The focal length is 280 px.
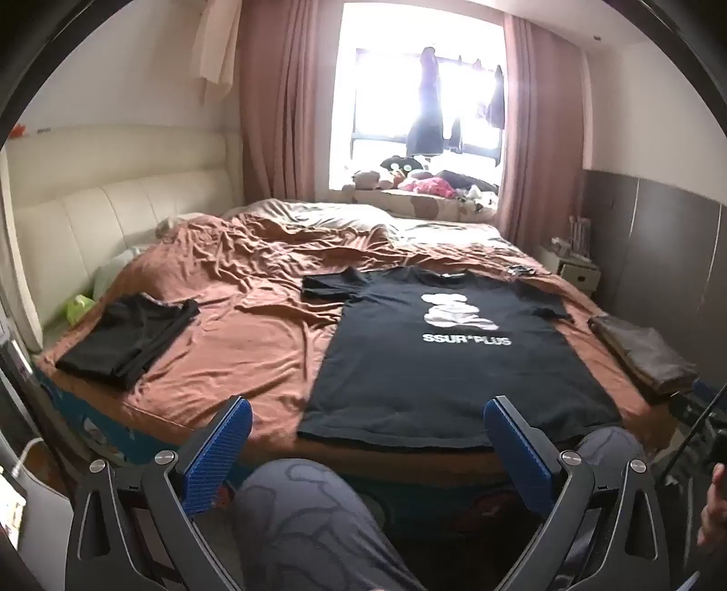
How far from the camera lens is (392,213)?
186.7cm

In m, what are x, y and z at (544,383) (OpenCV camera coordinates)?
(0.306, 0.116, 0.398)

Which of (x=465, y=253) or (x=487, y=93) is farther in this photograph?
(x=487, y=93)

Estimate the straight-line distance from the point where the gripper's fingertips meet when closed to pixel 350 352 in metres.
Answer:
0.379

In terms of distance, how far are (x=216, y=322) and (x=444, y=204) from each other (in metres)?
1.734

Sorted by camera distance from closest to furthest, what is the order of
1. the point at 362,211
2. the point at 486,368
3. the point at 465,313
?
the point at 486,368
the point at 465,313
the point at 362,211

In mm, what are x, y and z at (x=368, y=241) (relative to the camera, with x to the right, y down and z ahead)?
(11, -306, 1133)

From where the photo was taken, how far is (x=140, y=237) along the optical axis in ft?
2.686

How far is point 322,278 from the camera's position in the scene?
2.773ft

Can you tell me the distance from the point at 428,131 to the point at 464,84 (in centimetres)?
65.2

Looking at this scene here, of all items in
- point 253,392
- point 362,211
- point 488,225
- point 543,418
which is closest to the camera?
point 543,418

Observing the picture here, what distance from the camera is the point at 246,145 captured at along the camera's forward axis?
5.419 feet

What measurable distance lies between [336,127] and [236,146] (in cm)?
75.5

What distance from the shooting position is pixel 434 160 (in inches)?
83.75

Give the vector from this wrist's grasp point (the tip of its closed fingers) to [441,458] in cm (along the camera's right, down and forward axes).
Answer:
(9.6, 14.4, 17.9)

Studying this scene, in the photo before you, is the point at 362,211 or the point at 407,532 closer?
the point at 407,532

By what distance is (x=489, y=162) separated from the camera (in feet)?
7.345

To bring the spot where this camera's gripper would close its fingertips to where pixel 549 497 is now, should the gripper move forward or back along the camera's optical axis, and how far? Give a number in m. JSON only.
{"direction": "back", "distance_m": 0.076}

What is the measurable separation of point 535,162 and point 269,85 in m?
1.977

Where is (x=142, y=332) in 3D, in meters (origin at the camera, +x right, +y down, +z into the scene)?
(-0.476, 0.036, 0.457)

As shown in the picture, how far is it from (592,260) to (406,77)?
7.237 feet

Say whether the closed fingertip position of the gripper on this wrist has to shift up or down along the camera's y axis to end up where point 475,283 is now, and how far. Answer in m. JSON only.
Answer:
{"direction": "up", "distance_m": 0.140}

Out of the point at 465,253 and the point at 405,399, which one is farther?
the point at 465,253

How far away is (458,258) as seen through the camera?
986 mm

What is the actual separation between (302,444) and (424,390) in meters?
0.207

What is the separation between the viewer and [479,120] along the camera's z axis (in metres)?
1.863

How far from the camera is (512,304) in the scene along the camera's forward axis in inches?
28.58
